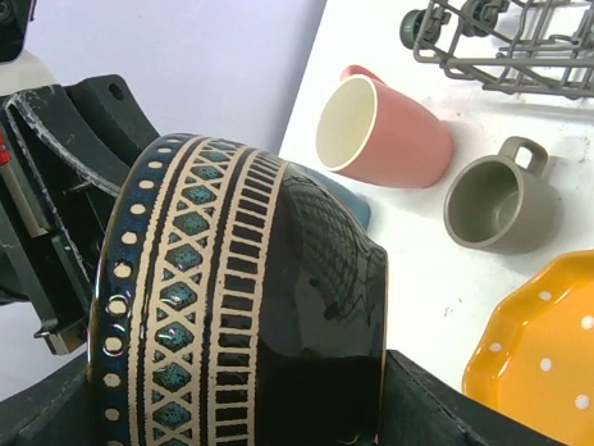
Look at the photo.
**Question:** to bring the dark brown patterned bowl seen at (241, 300) to the grey-green cup seen at (487, 215), closer to camera or farther from camera?
**Answer:** farther

**Question:** As the image shows it, is the dark brown patterned bowl seen at (241, 300) left or right of the pink cup seen at (384, 142)?
**Answer:** left

**Question:** To be placed on the grey-green cup seen at (487, 215), does the pink cup seen at (384, 142) have to go down or up in the frame?
**Answer:** down

**Question:** In the wrist camera image, does the pink cup seen at (384, 142) need to be moved right or left to be at the grey-green cup seen at (487, 215)?
**Answer:** right

**Question:** Would carrying the pink cup seen at (384, 142) to the dark brown patterned bowl seen at (241, 300) move it farther from the camera or closer to the camera?
**Answer:** closer

